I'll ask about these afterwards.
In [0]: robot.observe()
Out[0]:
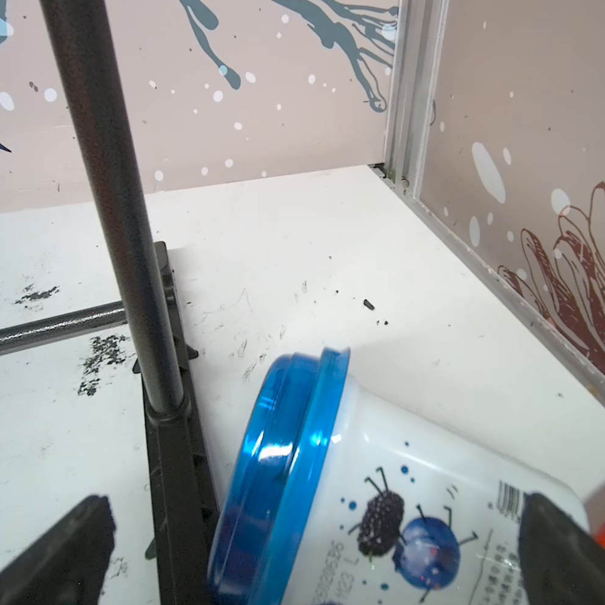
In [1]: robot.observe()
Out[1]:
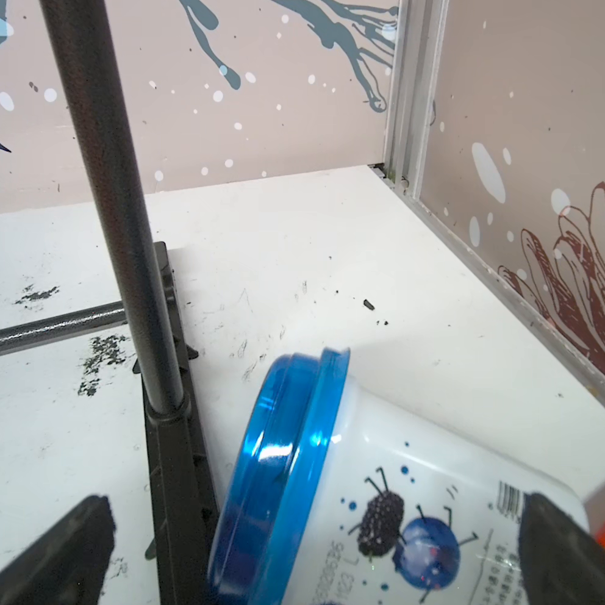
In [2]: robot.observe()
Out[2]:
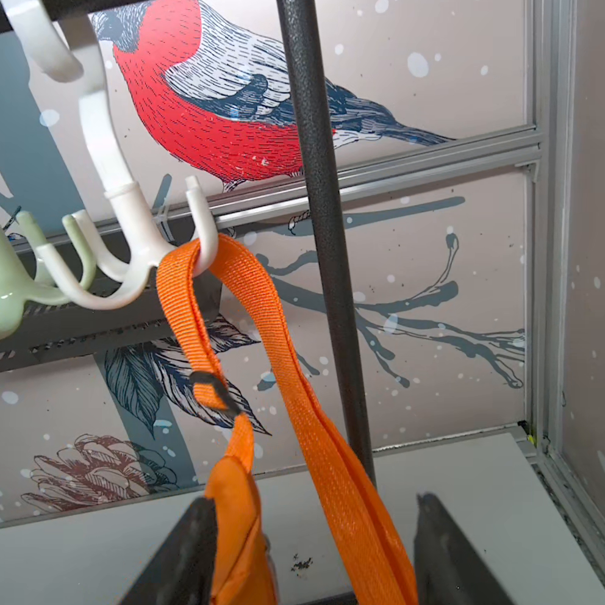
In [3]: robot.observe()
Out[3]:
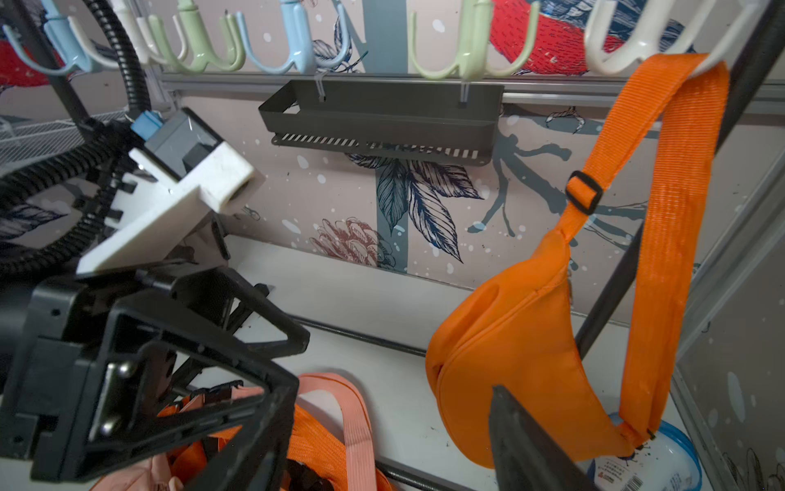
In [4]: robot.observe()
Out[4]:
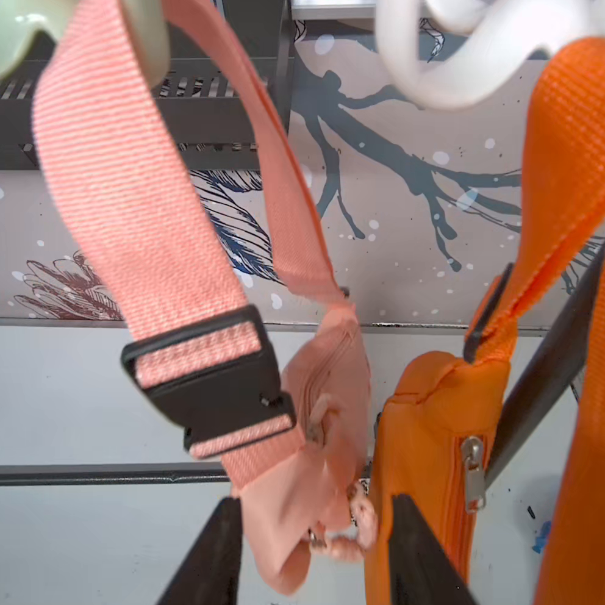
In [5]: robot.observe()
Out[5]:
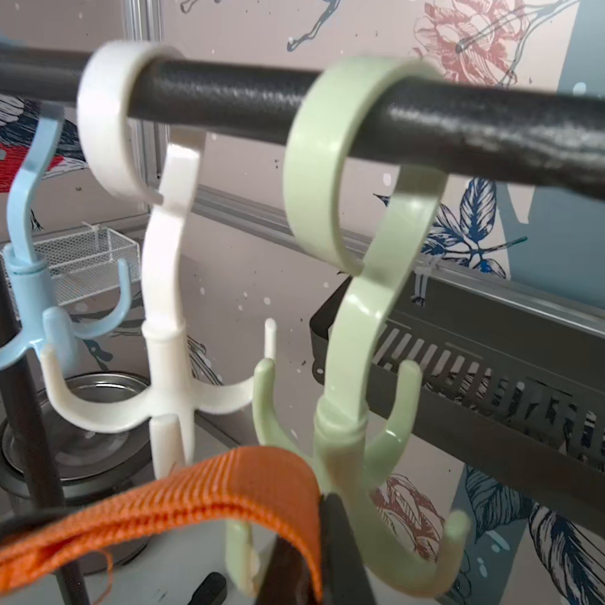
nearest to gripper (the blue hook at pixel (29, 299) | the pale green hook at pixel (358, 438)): the pale green hook
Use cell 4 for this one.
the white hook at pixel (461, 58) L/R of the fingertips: right
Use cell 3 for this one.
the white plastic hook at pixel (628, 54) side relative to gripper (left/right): right
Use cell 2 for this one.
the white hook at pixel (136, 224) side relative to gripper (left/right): left
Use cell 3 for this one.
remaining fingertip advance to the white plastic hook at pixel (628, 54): 0.136 m
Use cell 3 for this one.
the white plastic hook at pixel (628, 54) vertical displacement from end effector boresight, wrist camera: up 0.109 m
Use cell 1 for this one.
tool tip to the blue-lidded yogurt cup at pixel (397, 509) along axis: 0.021 m
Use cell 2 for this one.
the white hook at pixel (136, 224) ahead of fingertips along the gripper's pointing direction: 0.115 m
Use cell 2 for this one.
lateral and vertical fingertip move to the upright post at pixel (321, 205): right 0.002 m / up 0.030 m
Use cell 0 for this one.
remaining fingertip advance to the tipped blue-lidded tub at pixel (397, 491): 0.024 m
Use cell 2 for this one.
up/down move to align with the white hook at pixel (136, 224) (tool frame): up 0.026 m
